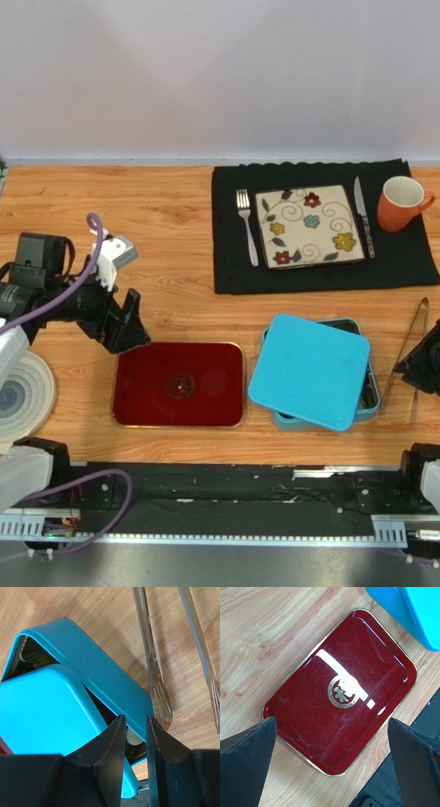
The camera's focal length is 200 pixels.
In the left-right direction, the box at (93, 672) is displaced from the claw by 4.1cm left.
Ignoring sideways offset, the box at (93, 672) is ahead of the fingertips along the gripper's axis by 6.3cm.
